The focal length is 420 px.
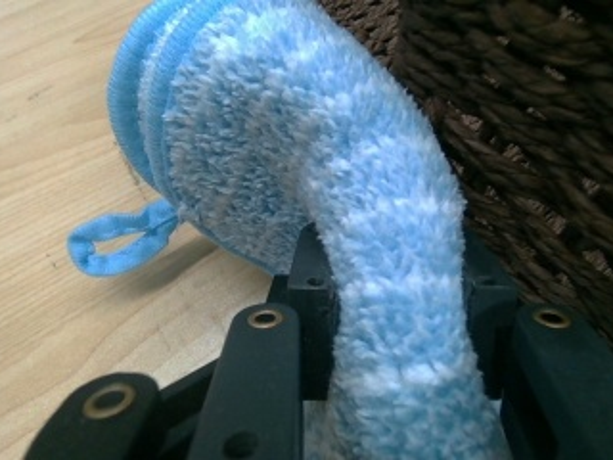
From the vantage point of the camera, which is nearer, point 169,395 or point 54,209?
point 169,395

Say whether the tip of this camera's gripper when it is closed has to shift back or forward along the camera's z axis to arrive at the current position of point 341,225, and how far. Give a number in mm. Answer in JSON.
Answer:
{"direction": "back", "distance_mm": 37}

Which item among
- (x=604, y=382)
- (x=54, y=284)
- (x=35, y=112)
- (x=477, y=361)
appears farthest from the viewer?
(x=35, y=112)

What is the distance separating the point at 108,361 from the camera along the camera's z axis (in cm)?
15.1

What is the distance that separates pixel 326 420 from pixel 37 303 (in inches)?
5.45

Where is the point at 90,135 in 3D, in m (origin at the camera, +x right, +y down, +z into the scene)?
(-0.100, -0.044, 0.201)

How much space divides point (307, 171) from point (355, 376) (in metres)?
0.039

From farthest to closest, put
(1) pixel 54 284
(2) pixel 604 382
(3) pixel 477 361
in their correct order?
1. (1) pixel 54 284
2. (3) pixel 477 361
3. (2) pixel 604 382

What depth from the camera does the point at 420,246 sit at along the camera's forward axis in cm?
7.2

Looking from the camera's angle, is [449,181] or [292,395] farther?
[449,181]

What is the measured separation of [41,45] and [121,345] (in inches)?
7.11

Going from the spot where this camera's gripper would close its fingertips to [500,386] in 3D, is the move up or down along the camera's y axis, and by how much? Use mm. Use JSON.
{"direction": "down", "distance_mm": 22}

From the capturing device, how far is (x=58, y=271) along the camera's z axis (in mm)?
170

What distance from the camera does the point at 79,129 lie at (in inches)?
8.02

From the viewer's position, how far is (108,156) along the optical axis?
0.195 m

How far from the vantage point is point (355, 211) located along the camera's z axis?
7.5cm

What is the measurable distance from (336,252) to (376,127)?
2.4 centimetres

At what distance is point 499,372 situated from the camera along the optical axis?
0.075 m

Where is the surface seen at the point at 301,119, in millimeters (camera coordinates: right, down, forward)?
(-1, -21, 79)

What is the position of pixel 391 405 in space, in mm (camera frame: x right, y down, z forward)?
(14, 28, 66)

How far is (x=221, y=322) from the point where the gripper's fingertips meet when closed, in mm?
69

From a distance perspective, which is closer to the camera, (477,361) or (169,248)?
(477,361)

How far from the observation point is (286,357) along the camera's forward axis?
0.206ft

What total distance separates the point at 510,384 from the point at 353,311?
32mm

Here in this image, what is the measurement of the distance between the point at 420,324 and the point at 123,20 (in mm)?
248

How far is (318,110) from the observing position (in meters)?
0.077

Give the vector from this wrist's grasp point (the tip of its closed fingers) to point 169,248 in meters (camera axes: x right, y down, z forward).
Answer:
(-0.073, 0.000, 0.058)
